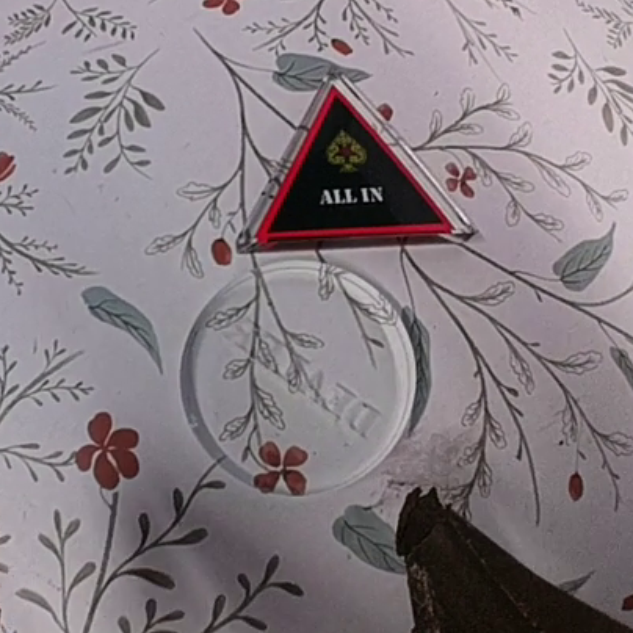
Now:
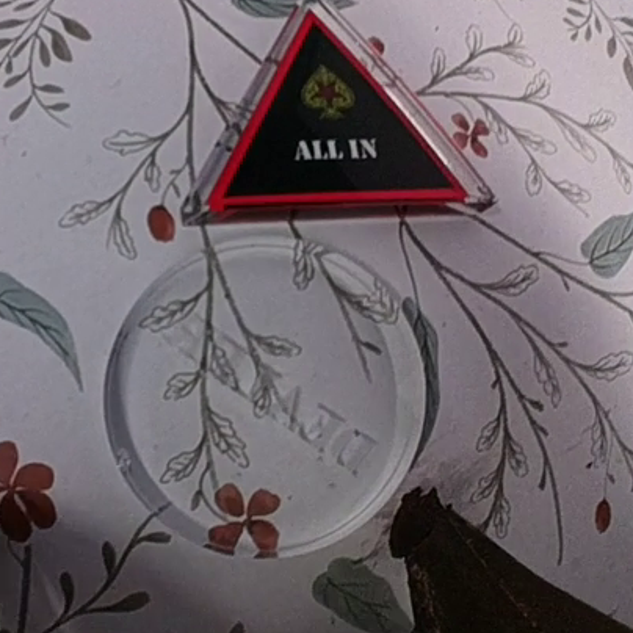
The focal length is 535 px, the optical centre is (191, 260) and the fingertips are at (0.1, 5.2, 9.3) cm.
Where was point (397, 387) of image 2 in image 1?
[396, 372]
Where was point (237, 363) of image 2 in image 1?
[277, 353]
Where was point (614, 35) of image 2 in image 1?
[596, 84]
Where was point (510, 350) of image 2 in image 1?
[489, 347]
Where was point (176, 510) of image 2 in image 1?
[230, 461]
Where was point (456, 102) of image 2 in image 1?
[449, 154]
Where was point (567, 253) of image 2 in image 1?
[541, 271]
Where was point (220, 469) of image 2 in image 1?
[263, 430]
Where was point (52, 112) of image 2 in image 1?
[137, 167]
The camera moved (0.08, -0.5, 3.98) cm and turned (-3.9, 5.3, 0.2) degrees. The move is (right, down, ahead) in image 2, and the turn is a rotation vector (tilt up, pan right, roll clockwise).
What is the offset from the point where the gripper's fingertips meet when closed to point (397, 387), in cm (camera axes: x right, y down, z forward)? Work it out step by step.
Match in image 1: (396, 372)
Lens distortion: significant, but it mostly cancels in the depth
Without the rotation = (396, 372) rotated by (3.9, -5.3, -0.2) degrees = (339, 331)
Parallax in x = 339 - 397 = -58 px
Pixels from centre = 339 - 191 = 148 px
Depth = (focal length * move right - pixels from centre * move ahead) / parallax = (535 * 0.08 - 148 * 3.98) / (-58) = (42.8 - 589.04) / (-58) = -546.24 / (-58) = 9.4 cm
Right of the camera ~ 3.9 cm
Down from the camera ~ 2.4 cm
Offset = (right, down, depth) - fingertips = (3.9, 2.4, 9.4) - (0.1, 5.2, 9.3) = (3.8, -2.8, 0.1) cm
Between the fingers? no
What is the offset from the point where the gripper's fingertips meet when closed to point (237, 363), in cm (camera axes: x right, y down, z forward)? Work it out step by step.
Match in image 1: (277, 353)
Lens distortion: small
Without the rotation = (277, 353) rotated by (3.9, -5.3, -0.2) degrees = (227, 315)
Parallax in y = 315 - 363 = -48 px
Pixels from centre = 315 - 260 = 55 px
Depth = (focal length * move down - pixels from centre * move ahead) / parallax = (535 * (-0.5) - 55 * 3.98) / (-48) = (-267.5 - 218.9) / (-48) = -486.4 / (-48) = 10.1 cm
Right of the camera = (x - centre x) * depth / focal length = (237 - 191) * 10.1 / 535 = 0.9 cm
Down from the camera = (y - centre y) * depth / focal length = (363 - 260) * 10.1 / 535 = 1.9 cm
Offset = (right, down, depth) - fingertips = (0.9, 1.9, 10.1) - (0.1, 5.2, 9.3) = (0.8, -3.3, 0.8) cm
Between the fingers? no
